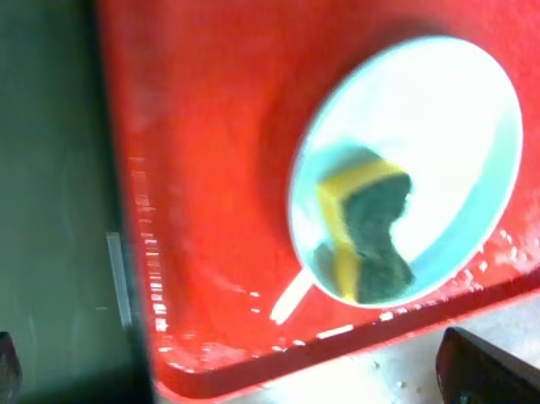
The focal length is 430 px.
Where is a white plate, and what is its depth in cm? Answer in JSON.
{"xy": [421, 109], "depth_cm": 28.7}
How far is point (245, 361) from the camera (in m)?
0.31
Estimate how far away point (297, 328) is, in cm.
32.0
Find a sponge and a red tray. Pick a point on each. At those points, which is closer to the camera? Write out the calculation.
Sponge: pixel (363, 194), depth ≈ 26.4 cm
Red tray: pixel (234, 42), depth ≈ 23.0 cm
Depths: 23.0 < 26.4
Closer: red tray
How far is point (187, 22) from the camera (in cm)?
21.9
